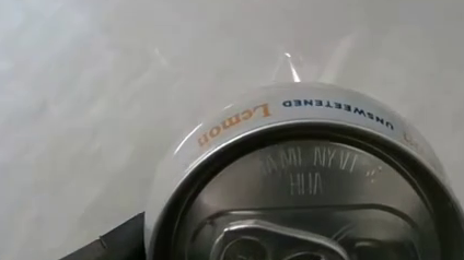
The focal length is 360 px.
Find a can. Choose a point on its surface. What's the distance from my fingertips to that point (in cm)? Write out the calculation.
Where the fingertips would meet: pixel (294, 212), depth ≈ 11.0 cm
Can: pixel (309, 241), depth ≈ 6.8 cm
Ahead = object depth - fingertip depth = 6.8 - 11.0 = -4.2 cm
Right of the fingertips ≈ -0.1 cm
Down from the fingertips ≈ -0.1 cm
Total distance = √(ahead² + right² + down²) = √((-4.2)² + (-0.1)² + (-0.1)²) = 4.2 cm
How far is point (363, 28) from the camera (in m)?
0.207
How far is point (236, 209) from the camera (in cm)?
7.1
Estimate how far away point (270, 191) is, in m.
0.070
